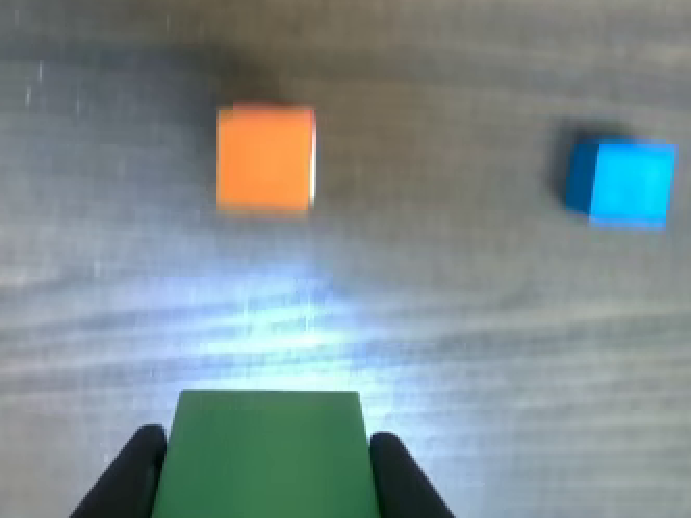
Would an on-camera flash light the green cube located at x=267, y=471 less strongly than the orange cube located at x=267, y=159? no
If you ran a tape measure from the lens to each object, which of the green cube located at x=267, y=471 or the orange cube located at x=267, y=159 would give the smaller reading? the green cube
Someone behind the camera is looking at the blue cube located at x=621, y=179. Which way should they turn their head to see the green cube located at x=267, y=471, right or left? left
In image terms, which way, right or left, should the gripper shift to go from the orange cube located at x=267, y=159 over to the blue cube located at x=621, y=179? right
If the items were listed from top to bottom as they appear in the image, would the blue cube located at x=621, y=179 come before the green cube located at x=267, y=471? yes
